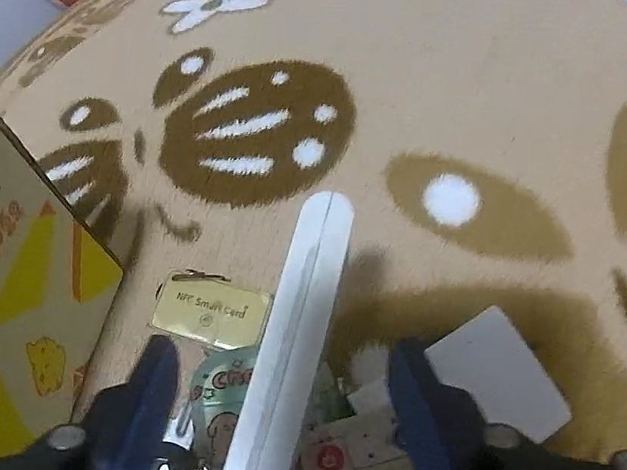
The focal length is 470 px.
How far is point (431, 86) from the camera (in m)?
0.248
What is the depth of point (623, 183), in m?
0.182
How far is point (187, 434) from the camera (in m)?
0.172
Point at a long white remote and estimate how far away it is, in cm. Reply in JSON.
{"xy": [289, 368], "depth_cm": 10.9}
